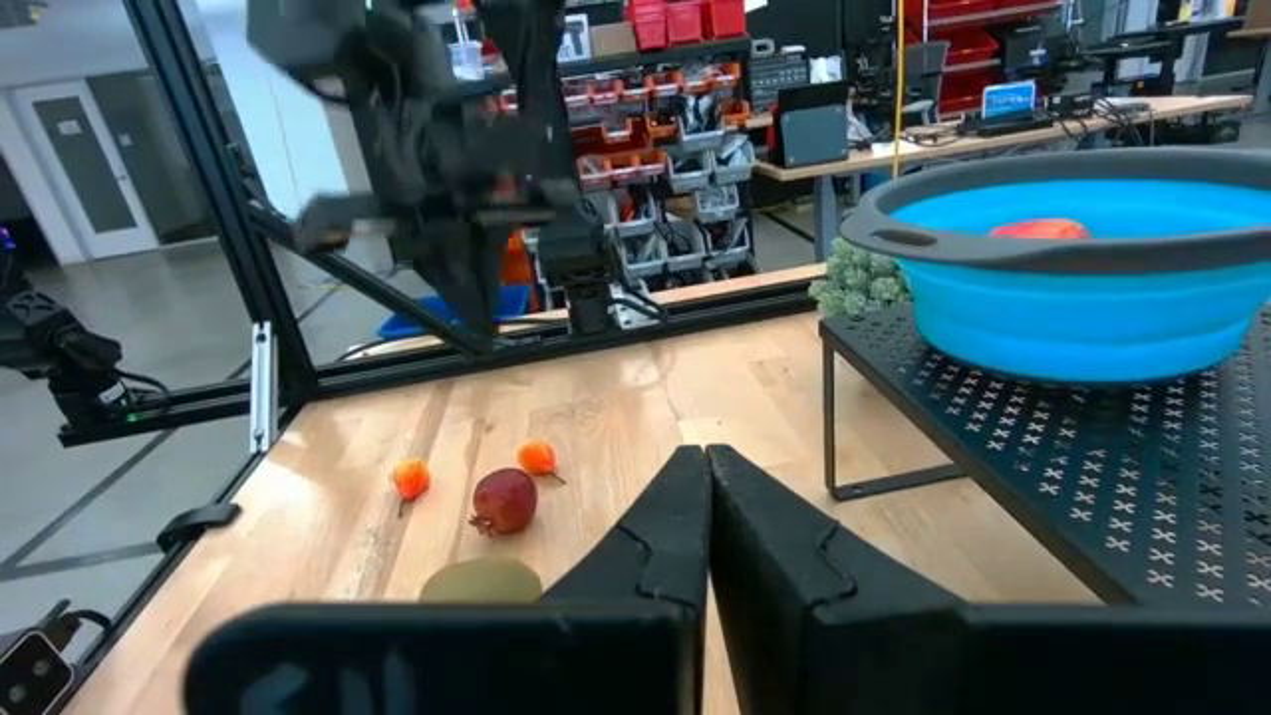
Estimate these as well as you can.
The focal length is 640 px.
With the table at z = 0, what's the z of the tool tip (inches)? about 10 inches
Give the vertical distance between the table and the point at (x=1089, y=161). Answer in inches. about 9 inches
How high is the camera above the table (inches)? about 12 inches
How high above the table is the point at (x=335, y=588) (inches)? about 0 inches
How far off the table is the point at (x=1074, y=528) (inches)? about 6 inches
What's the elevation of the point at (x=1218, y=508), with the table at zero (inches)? about 6 inches
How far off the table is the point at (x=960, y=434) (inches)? about 6 inches
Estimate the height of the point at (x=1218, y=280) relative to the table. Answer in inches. about 8 inches
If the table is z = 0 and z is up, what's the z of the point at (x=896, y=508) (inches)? about 0 inches
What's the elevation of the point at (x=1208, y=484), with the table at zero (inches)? about 6 inches
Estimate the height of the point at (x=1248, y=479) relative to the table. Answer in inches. about 6 inches
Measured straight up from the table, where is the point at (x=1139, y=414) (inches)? about 6 inches
